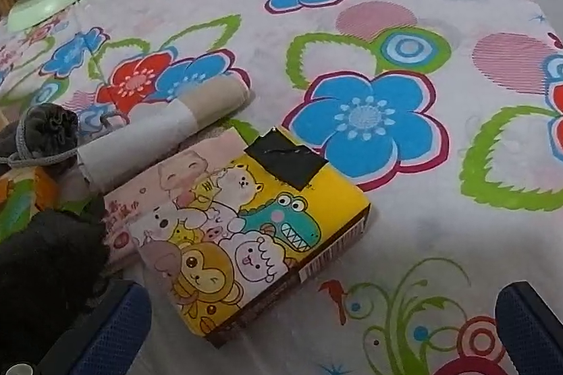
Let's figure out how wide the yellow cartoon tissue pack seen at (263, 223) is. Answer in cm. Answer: ~7.1 cm.
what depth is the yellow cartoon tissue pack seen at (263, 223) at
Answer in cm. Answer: ~13.6 cm.
